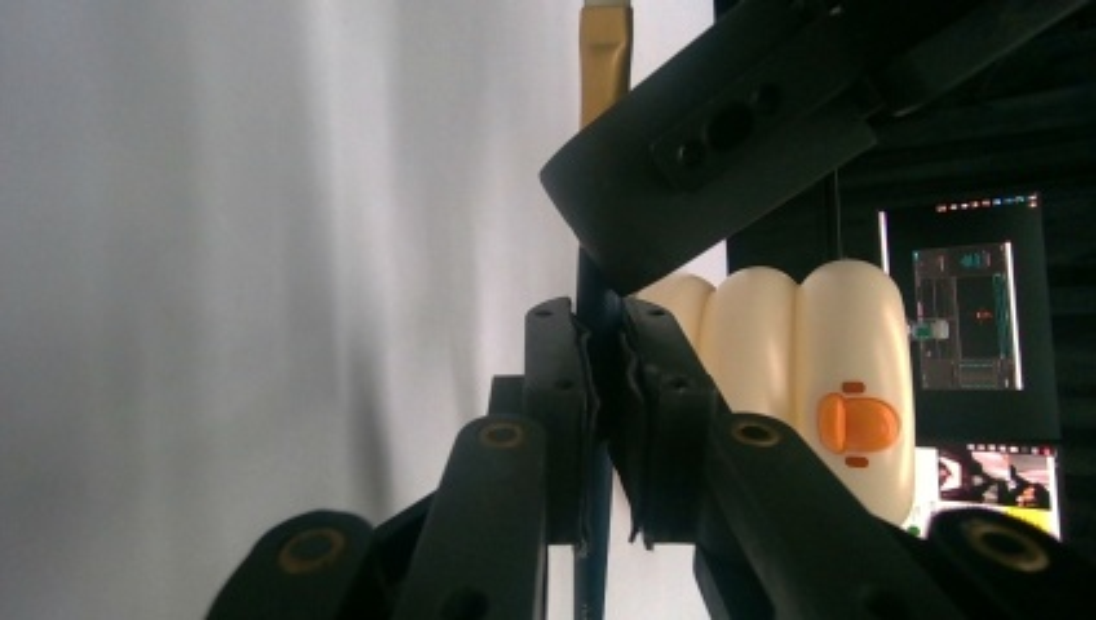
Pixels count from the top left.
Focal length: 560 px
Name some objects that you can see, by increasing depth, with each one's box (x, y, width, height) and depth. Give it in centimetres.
cream plastic object: [794, 261, 121, 263]; 17.1 cm
cream plastic object: [698, 266, 101, 160]; 18.8 cm
computer monitor: [905, 442, 157, 95]; 141.8 cm
computer monitor: [879, 191, 181, 253]; 144.8 cm

